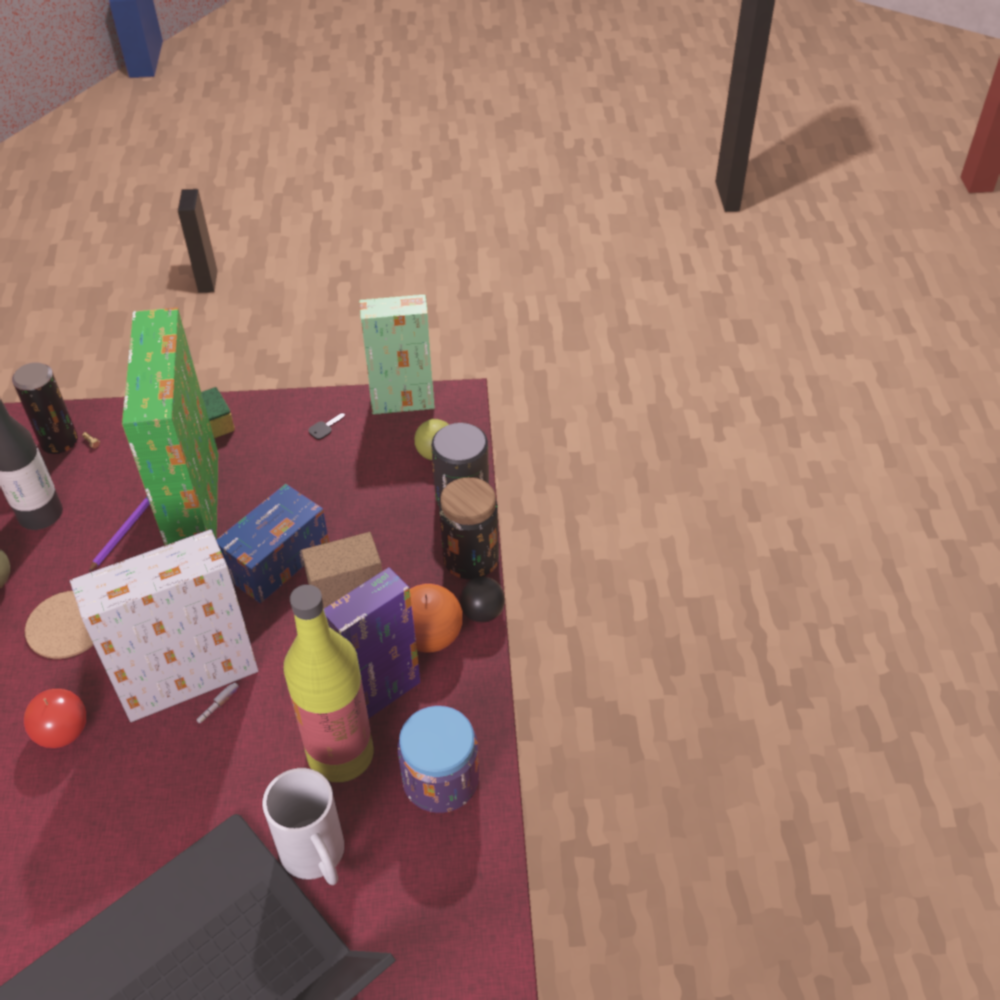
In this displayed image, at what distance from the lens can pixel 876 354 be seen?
3108 mm

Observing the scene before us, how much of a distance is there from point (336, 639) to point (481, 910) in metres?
0.328

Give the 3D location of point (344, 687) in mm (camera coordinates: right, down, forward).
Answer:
(-159, 192, 1226)

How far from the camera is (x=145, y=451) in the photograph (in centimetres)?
139.5

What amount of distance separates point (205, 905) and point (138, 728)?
0.247 meters

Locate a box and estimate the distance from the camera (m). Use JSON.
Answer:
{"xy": [170, 427], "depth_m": 1.372}

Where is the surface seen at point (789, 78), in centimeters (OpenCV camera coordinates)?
(96.7, -140.8, 400.2)

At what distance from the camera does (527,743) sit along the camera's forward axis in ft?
7.790

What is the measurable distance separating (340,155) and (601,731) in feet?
7.069

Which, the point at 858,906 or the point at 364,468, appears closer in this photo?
the point at 364,468

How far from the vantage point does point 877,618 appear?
2563 mm

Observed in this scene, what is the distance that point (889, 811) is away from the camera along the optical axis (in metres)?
2.272

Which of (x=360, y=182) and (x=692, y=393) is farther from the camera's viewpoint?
(x=360, y=182)

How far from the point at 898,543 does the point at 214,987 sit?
1.950 meters

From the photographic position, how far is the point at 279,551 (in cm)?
149.7

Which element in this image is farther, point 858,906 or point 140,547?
point 858,906

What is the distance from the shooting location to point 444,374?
3.075 meters

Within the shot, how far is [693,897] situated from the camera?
216.6 centimetres
